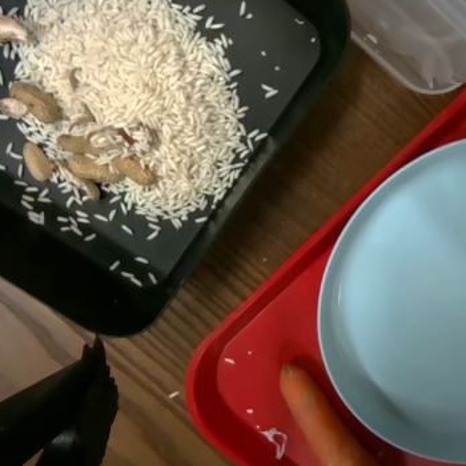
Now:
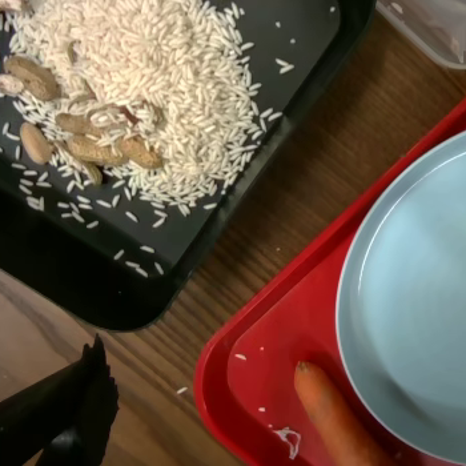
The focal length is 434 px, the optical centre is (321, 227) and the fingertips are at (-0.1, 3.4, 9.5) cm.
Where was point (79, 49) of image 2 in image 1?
[80, 76]
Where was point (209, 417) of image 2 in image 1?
[200, 419]
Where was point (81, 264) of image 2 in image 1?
[79, 274]
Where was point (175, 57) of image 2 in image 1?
[168, 84]
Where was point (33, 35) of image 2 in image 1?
[37, 62]
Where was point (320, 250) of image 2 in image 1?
[302, 260]
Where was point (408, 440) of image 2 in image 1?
[389, 438]
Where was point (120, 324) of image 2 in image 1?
[115, 330]
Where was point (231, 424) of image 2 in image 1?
[220, 425]
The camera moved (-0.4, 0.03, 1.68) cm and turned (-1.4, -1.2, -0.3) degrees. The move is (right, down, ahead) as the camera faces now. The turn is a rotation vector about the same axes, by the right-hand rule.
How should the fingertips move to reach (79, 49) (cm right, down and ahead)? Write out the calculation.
Match in image 1: (80, 76)
Lens distortion: small
Corrected for the turn = (80, 76) rotated by (1.4, 1.2, 0.3) degrees = (91, 65)
Disparity in y = 65 − 49 = 16 px
Pixels from centre = 65 − 227 = -162 px
Depth = (focal length × move down − pixels from centre × move ahead) ÷ disparity = (434 × 0.03 − (-162) × 1.68) ÷ 16 = (13.02 − (-272.16)) ÷ 16 = 285.18 ÷ 16 = 17.8 cm
Right of the camera ≈ -10.1 cm
Down from the camera ≈ -7.4 cm
Offset = (right, down, depth) − fingertips = (-10.1, -7.4, 17.8) − (-0.1, 3.4, 9.5) = (-10.0, -10.8, 8.3) cm
Between the fingers? no
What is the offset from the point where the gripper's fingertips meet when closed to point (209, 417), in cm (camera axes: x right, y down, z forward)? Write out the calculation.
Match in image 1: (200, 419)
Lens distortion: small
Corrected for the turn = (200, 419) rotated by (1.4, 1.2, 0.3) degrees = (210, 405)
Disparity in y = 405 − 417 = -12 px
Pixels from centre = 405 − 227 = 178 px
Depth = (focal length × move down − pixels from centre × move ahead) ÷ disparity = (434 × 0.03 − 178 × 1.68) ÷ (-12) = (13.02 − 299.04) ÷ (-12) = -286.02 ÷ (-12) = 23.8 cm
Right of the camera = (x − centre x) × depth ÷ focal length = (209 − 321) × 23.8 ÷ 434 = -6.1 cm
Down from the camera = (y − centre y) × depth ÷ focal length = (417 − 227) × 23.8 ÷ 434 = 10.4 cm
Offset = (right, down, depth) − fingertips = (-6.1, 10.4, 23.8) − (-0.1, 3.4, 9.5) = (-6.0, 7.0, 14.3) cm
Between the fingers? no
